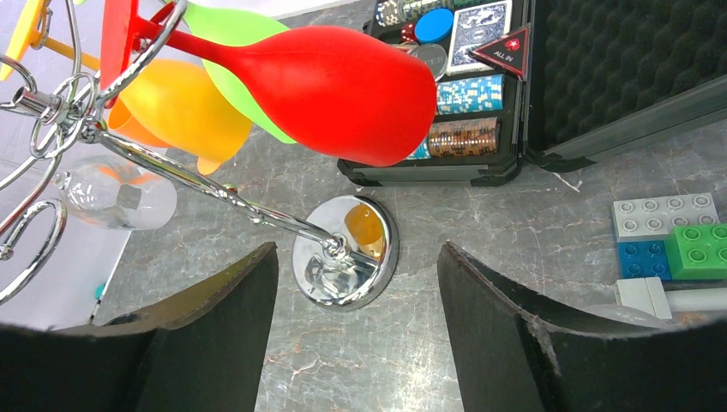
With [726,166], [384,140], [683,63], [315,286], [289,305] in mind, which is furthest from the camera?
[289,305]

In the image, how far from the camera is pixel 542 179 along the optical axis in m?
0.386

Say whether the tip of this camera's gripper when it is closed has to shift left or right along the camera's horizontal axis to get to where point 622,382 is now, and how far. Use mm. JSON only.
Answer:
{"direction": "right", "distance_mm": 37}

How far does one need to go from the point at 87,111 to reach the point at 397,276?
32.3cm

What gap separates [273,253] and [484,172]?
11.25 inches

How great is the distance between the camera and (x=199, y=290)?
95 mm

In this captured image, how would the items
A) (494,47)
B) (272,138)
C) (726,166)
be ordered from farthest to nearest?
(272,138)
(494,47)
(726,166)

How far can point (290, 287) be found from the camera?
0.493m

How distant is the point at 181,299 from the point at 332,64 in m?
0.145

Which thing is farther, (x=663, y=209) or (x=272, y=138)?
(x=272, y=138)

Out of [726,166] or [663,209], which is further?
[726,166]

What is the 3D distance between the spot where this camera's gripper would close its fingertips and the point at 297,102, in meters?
0.092

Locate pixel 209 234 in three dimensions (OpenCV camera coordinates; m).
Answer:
(-0.251, 0.045, 0.611)

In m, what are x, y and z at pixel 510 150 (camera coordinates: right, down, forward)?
(0.145, -0.055, 0.359)

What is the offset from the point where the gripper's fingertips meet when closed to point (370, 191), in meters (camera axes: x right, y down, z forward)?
(0.013, -0.037, 0.335)

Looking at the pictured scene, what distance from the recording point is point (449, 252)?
0.130m

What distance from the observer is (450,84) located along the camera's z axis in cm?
40.2

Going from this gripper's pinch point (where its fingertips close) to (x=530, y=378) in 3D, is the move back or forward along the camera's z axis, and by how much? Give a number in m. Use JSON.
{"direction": "back", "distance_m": 0.081}

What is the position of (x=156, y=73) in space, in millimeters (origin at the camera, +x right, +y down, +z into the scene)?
(-177, -115, 317)

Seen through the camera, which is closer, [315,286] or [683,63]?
[683,63]

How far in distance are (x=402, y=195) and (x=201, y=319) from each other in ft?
1.293

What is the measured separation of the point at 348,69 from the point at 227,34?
0.397ft

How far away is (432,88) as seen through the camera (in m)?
0.233

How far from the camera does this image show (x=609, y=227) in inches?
13.46

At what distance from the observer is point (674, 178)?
1.087ft

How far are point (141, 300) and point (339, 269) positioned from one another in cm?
42.1

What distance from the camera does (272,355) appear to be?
0.468 m
